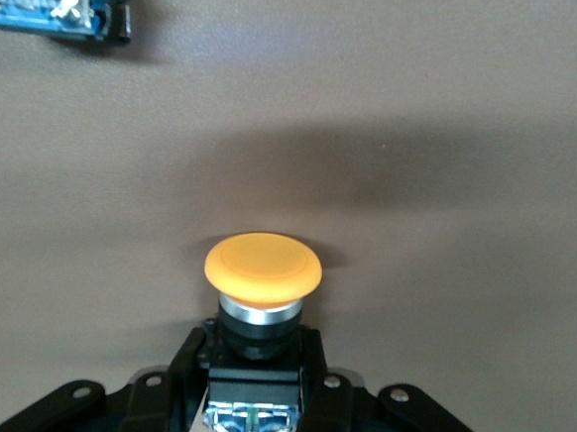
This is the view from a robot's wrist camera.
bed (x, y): bed not found
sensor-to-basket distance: basket not visible
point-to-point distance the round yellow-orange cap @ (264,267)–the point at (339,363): 7.0 centimeters
